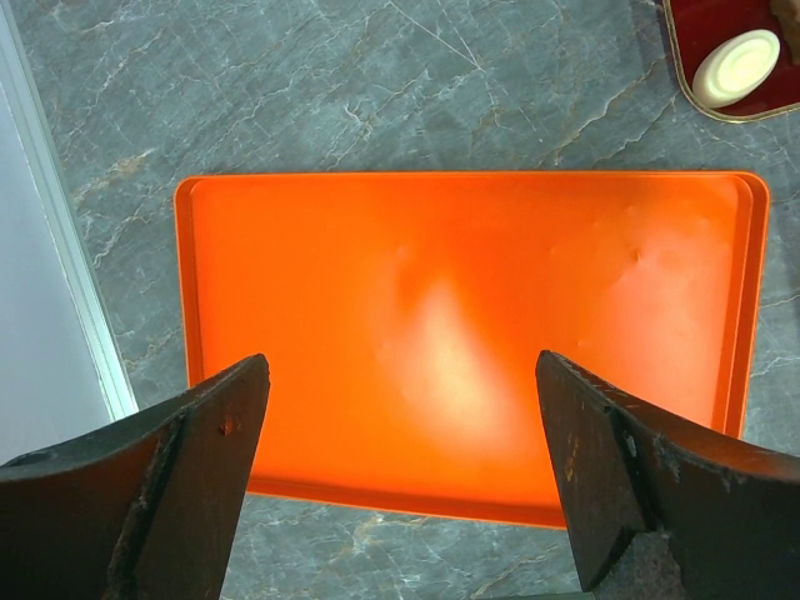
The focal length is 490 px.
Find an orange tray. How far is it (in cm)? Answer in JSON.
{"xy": [401, 299], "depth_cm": 29.0}
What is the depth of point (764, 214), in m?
0.244
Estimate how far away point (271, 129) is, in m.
0.288
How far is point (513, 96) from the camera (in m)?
0.261
